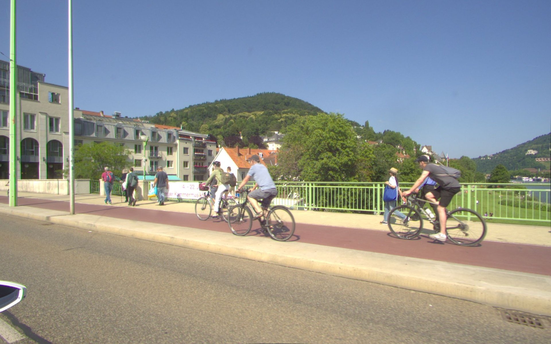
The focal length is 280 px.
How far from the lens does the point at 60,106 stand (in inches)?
1669

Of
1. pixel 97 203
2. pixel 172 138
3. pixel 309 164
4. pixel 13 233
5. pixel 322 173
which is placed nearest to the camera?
pixel 13 233

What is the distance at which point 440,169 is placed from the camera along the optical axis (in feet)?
17.6

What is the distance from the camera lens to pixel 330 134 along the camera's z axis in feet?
106

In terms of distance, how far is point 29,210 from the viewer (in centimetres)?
1151

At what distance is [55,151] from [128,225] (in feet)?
148

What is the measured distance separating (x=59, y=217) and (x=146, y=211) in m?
2.72

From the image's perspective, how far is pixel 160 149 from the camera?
182 ft

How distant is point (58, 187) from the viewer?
21.1 metres

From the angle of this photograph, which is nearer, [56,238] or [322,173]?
[56,238]

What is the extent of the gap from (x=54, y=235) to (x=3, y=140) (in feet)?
142

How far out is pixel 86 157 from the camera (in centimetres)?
3941

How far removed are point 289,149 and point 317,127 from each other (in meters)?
4.76

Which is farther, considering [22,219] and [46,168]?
[46,168]

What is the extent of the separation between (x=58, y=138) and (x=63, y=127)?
1764 mm

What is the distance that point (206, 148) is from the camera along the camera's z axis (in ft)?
210

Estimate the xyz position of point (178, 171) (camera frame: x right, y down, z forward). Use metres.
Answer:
(-19.92, -1.19, 57.66)

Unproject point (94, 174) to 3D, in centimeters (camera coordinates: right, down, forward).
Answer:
(-2613, -44, 4054)

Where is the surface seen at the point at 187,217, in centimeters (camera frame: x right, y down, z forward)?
(-287, 127, 920)

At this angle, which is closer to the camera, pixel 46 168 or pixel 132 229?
pixel 132 229

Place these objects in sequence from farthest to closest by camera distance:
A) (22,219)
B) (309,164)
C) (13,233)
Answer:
(309,164) → (22,219) → (13,233)

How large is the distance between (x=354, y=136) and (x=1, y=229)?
104 ft

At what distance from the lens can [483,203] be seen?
7699 mm
